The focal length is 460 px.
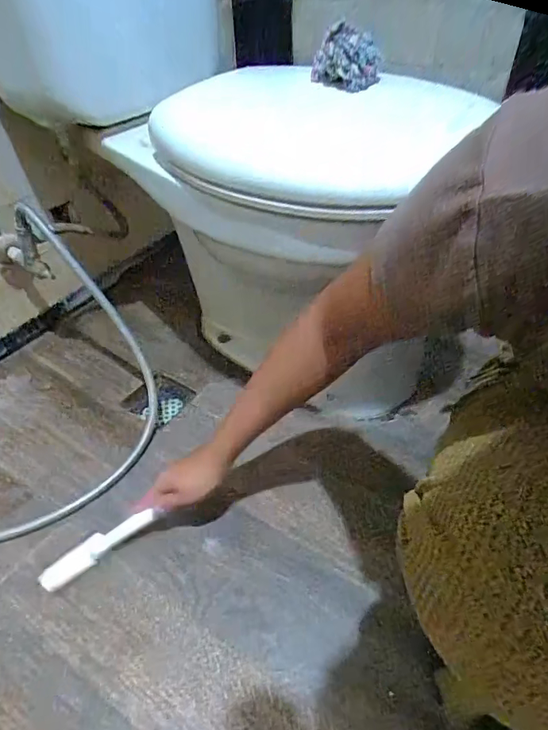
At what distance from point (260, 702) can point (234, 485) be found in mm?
253

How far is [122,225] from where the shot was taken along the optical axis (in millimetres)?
875

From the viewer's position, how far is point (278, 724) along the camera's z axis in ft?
1.49

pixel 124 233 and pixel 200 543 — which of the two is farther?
pixel 124 233

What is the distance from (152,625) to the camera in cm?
52.4

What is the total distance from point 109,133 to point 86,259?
33.7 cm

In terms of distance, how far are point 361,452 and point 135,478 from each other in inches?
13.18

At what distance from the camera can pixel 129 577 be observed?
0.56 m

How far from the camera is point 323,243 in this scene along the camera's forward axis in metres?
0.47

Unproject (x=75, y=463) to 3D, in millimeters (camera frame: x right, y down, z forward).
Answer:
(-294, 146, 688)

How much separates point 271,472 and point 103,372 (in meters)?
0.36

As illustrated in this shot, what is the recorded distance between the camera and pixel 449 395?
2.416ft

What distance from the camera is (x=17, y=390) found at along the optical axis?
0.79 meters

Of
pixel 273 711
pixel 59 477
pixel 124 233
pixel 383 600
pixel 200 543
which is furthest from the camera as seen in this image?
pixel 124 233

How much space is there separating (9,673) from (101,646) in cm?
9.4

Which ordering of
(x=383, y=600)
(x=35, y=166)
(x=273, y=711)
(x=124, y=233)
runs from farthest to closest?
(x=124, y=233)
(x=35, y=166)
(x=383, y=600)
(x=273, y=711)

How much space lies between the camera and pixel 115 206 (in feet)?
2.72

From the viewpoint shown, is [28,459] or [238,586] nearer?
[238,586]

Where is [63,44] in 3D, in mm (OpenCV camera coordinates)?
(-267, -407, 592)

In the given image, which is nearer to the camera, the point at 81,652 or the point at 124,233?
the point at 81,652

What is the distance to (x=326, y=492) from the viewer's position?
649 millimetres

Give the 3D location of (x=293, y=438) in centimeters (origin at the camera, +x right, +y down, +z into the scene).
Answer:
(3.0, 11.1, 70.1)

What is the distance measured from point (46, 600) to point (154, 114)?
60.9 cm
